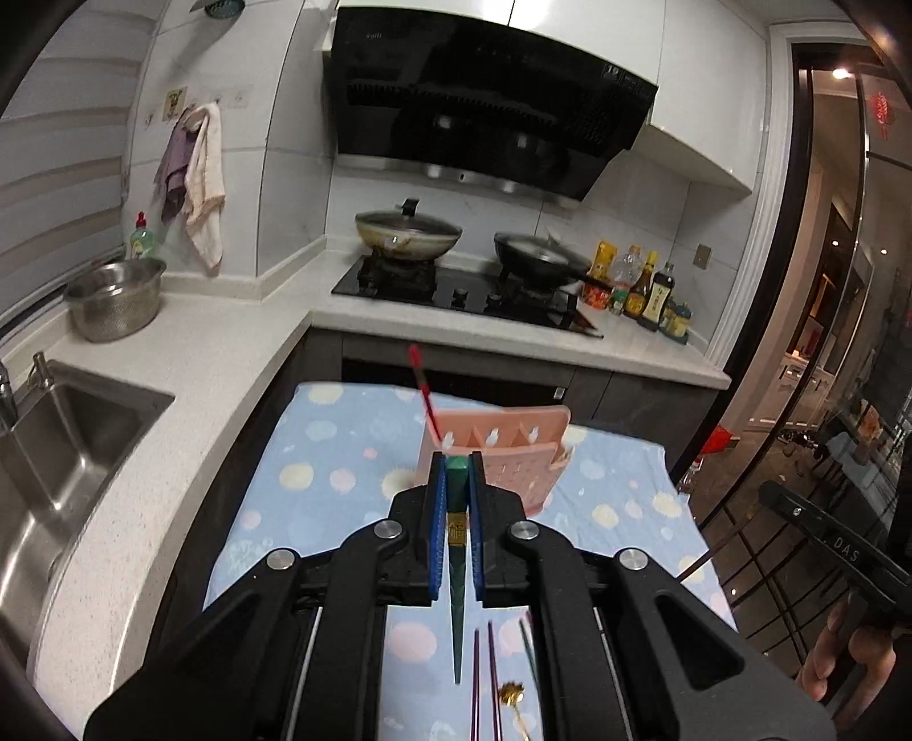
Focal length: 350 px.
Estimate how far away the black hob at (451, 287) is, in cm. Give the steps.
True span: about 71.6 cm
Opposite edges: (348, 270), (577, 308)
Span in the image = sqrt((577 - 348)^2 + (308 - 270)^2) = 232 px
Distance = focal length * true span / span in the image = 350 * 71.6 / 232 = 108.0 cm
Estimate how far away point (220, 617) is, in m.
0.041
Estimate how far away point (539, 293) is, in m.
1.075
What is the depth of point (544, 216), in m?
1.229
